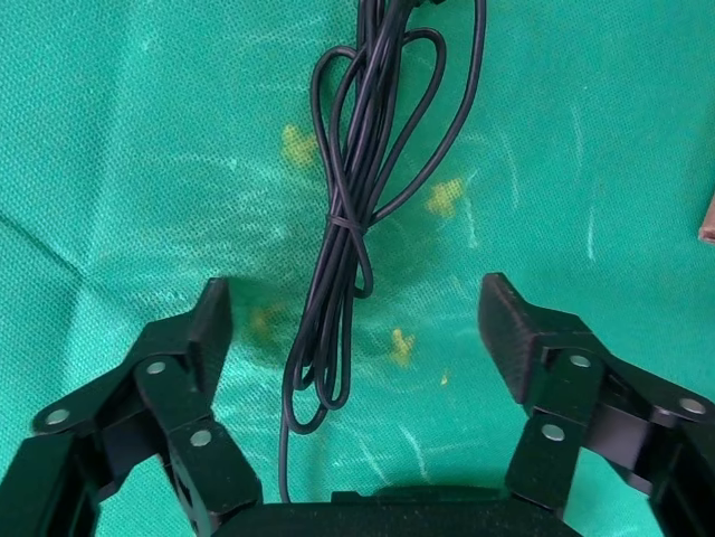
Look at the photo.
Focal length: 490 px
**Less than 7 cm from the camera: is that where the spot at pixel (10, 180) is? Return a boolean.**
false

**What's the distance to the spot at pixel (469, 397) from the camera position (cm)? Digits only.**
20.4

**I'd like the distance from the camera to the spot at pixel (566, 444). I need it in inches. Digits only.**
3.4

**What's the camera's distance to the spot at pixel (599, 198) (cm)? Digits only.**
20.0

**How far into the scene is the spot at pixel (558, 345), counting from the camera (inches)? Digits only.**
4.8

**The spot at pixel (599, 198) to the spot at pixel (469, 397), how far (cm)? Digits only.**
9.5

